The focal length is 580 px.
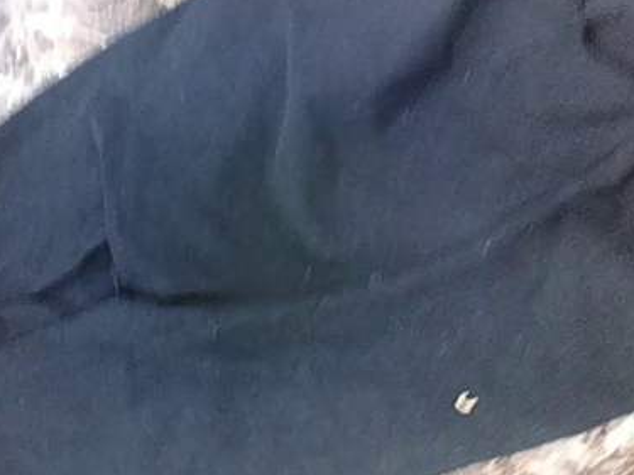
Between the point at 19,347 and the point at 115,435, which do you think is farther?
the point at 19,347

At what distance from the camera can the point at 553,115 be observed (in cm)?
22.3

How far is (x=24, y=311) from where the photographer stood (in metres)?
0.296

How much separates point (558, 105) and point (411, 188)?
0.072 metres

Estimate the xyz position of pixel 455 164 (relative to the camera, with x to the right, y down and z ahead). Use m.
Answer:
(0.056, -0.029, 0.229)

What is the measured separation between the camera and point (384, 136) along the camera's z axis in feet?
0.804

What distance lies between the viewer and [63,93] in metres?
0.327

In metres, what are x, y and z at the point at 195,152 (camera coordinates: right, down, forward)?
(-0.059, -0.041, 0.277)

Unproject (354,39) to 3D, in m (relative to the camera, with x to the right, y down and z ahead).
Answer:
(0.018, -0.089, 0.252)

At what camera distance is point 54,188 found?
31.0 cm

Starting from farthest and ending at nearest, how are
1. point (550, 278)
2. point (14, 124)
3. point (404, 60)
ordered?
point (14, 124)
point (404, 60)
point (550, 278)

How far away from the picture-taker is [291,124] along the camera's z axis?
10.17 inches

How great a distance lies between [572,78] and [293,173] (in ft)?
0.423

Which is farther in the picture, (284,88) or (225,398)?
(284,88)

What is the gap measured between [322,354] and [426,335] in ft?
0.140

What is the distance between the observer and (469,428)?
20.1cm

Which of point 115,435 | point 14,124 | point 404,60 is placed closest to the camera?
point 404,60

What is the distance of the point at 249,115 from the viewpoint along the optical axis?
27.1cm

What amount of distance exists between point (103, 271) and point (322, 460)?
0.144 m

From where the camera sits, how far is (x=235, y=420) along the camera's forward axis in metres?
0.236

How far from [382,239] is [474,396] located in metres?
0.071

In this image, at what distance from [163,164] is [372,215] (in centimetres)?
11.3

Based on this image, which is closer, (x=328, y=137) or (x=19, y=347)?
(x=328, y=137)
